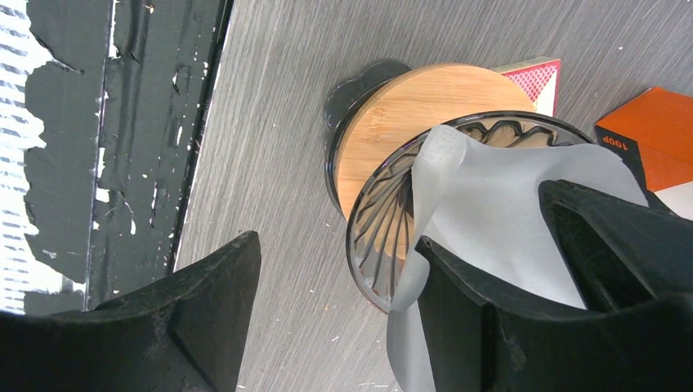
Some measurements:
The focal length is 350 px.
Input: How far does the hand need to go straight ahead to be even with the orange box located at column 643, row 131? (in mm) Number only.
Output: 132
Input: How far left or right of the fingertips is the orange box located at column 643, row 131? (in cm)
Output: right 23.7
